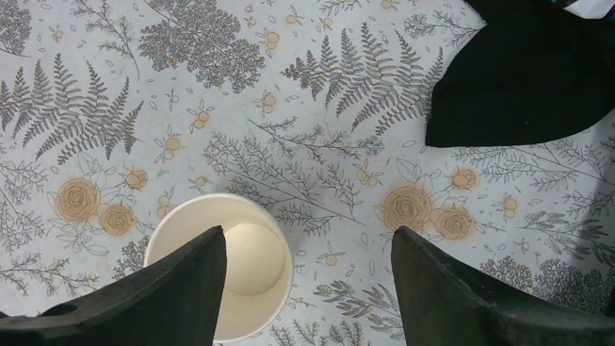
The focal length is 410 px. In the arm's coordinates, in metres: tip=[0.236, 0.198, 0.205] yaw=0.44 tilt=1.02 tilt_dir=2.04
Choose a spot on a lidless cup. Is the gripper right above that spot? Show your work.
Lidless cup: at (252, 249)
Where the gripper would land: (322, 241)
Offset right in the picture ≈ -0.059 m
Offset up in the picture ≈ -0.006 m
Picture right, in the arm's axes = (cos(yaw), sin(yaw)) = (cos(0.44), sin(0.44)) = (0.905, 0.426)
Picture up, in the arm's axes = (-sin(yaw), cos(yaw)) = (-0.426, 0.905)
Move = offset right × picture right + offset up × picture up = -0.059 × (0.905, 0.426) + (-0.006) × (-0.426, 0.905) = (-0.051, -0.031) m
Target = tip + move = (0.236, 0.198) + (-0.051, -0.031) = (0.185, 0.167) m
Length of the move = √((-0.051)² + (-0.031)²) = 0.060 m
Lined up (within 0.02 m)? 0.060 ≥ 0.02, so no
